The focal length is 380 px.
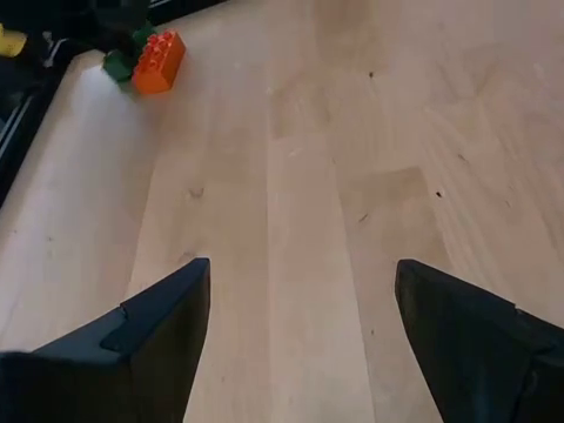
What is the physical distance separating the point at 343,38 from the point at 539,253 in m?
0.222

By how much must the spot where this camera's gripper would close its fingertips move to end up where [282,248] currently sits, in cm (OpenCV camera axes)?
(-0.7, 0.1, 11.2)

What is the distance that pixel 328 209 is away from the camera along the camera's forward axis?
0.227 metres

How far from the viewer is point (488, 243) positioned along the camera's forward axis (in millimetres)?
188

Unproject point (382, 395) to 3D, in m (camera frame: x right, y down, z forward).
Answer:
(0.044, 0.080, 0.165)

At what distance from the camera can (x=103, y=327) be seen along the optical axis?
66 millimetres

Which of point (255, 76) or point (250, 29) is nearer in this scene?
point (255, 76)

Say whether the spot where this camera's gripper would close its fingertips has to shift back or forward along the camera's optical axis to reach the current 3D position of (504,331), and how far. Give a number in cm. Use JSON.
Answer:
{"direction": "back", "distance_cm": 4.5}

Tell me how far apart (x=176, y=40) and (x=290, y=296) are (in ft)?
0.953

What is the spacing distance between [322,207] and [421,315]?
0.139 metres

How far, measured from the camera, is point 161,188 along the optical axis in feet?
0.919

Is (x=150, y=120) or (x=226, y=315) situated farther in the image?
(x=150, y=120)

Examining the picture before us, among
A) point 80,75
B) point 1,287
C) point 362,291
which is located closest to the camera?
point 362,291

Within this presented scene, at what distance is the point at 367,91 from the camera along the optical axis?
0.273 metres

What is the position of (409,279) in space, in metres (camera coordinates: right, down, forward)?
(0.033, 0.017, 0.099)

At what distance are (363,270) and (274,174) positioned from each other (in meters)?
0.092

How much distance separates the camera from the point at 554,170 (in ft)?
0.652

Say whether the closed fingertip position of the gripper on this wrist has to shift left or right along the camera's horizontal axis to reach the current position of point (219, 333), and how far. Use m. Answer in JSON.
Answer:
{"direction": "left", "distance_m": 0.041}

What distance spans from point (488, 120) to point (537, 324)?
0.631ft

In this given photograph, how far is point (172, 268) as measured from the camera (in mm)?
237

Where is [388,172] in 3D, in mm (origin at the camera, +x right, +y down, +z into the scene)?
(63, -23, 229)

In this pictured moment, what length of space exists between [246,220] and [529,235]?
15.2 cm

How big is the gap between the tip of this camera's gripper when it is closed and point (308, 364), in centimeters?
9.0

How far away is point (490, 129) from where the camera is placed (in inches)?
8.83

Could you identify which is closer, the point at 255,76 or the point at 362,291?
the point at 362,291

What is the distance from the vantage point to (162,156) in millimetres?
300

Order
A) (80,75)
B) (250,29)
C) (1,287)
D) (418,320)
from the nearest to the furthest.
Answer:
(418,320), (1,287), (250,29), (80,75)
